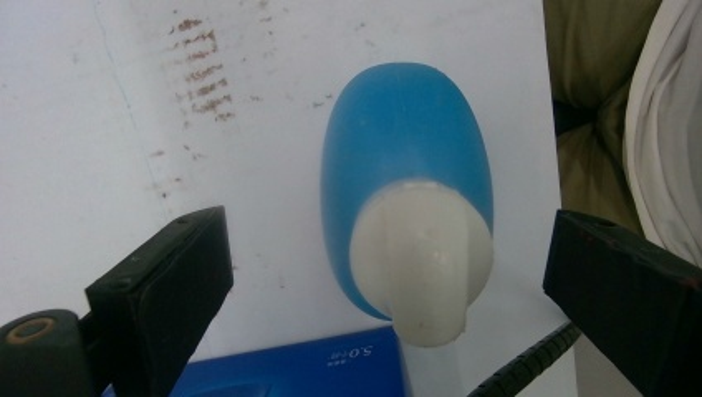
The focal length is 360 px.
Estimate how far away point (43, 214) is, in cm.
28.0
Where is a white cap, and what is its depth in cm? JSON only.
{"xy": [419, 239], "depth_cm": 7.1}
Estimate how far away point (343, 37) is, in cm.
24.7
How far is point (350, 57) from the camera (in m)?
0.249
